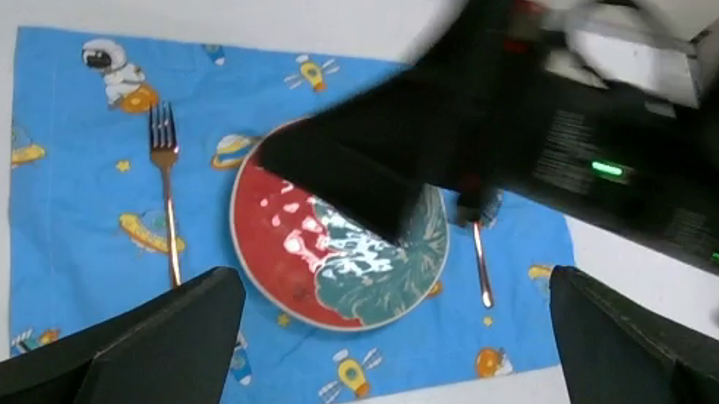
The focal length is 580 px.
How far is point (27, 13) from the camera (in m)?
0.507
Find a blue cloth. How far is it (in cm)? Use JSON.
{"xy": [85, 220], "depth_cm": 47.0}
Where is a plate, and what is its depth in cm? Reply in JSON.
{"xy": [324, 268], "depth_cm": 53.3}
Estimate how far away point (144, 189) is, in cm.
49.7
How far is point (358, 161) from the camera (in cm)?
22.5
